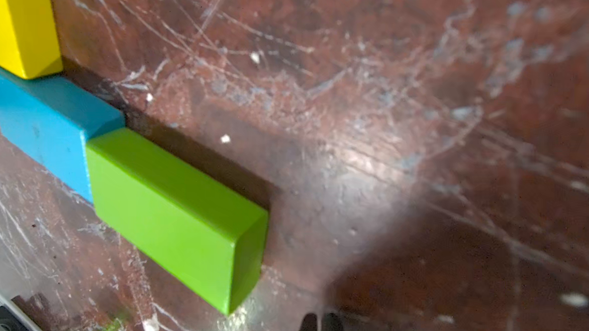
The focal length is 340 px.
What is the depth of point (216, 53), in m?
0.086
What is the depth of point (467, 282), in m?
0.073
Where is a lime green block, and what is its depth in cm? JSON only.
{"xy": [196, 227], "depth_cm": 9.0}
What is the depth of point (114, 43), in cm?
10.5
